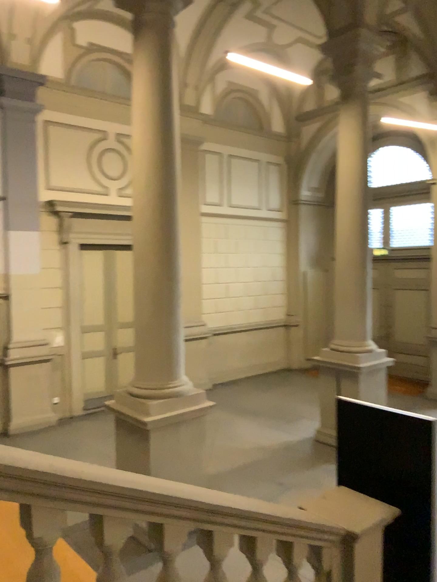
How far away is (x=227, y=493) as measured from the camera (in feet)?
7.84

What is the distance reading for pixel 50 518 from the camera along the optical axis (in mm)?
1733

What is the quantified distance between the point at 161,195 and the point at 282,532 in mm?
3458

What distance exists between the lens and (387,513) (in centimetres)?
299

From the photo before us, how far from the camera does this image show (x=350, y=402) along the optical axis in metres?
3.49

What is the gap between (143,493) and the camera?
191 centimetres

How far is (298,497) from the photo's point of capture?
10.6ft

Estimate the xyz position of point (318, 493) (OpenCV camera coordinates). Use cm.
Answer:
(67, 137, 327)

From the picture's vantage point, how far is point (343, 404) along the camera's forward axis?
353 centimetres

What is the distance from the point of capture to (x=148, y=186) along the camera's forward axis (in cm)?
499

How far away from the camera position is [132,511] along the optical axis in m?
1.92

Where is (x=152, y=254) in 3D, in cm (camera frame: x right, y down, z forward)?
(-68, -35, 497)

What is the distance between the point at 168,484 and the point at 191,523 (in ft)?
0.75

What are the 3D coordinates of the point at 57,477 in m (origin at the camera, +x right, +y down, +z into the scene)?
(-0.57, 0.66, 1.70)
